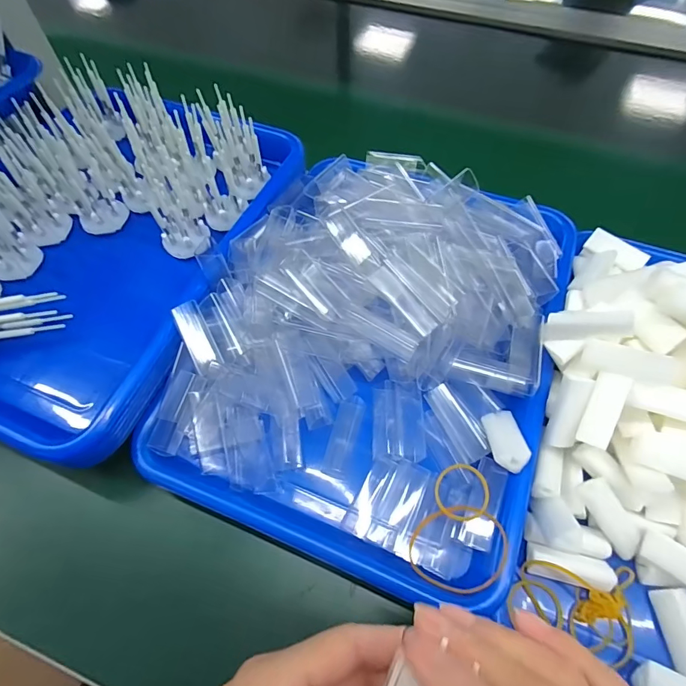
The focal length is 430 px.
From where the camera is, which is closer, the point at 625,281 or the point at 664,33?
the point at 625,281

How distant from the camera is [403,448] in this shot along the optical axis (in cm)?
29.0

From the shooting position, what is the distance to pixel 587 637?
0.250m

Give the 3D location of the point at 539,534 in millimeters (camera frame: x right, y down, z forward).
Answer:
(116, 113, 251)

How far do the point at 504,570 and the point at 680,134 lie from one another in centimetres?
256.5

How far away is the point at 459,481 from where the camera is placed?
27.5 cm

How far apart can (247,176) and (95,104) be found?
0.180 meters

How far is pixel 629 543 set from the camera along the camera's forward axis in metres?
0.255

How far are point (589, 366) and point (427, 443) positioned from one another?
113mm

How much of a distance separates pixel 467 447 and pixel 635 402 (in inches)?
3.97

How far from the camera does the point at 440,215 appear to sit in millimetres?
318

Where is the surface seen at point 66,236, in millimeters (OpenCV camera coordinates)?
(-238, -92, 366)

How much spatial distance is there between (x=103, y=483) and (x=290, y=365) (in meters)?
0.184

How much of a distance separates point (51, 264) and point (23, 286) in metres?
0.028

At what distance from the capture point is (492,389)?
317mm

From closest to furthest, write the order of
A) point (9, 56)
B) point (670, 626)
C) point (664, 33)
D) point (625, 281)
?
point (670, 626)
point (625, 281)
point (9, 56)
point (664, 33)

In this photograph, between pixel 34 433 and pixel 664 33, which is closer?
pixel 34 433

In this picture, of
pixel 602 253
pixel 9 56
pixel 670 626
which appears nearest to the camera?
pixel 670 626

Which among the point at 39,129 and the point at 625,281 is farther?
the point at 39,129

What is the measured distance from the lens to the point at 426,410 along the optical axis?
0.294m

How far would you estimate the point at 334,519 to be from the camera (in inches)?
10.95

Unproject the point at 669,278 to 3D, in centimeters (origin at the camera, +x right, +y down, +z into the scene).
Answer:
(19.3, -3.8, 25.2)

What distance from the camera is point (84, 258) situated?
364mm
